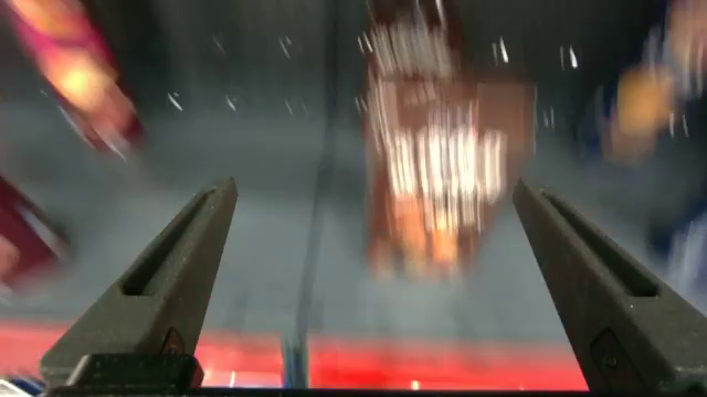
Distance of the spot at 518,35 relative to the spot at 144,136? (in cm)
44.4 centimeters
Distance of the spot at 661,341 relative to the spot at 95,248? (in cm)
37.0 centimeters
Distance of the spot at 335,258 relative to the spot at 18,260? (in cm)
24.0 centimeters
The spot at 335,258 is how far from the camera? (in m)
0.311 meters
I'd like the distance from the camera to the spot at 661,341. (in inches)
2.6 inches
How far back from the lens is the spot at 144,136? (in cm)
41.9 centimeters
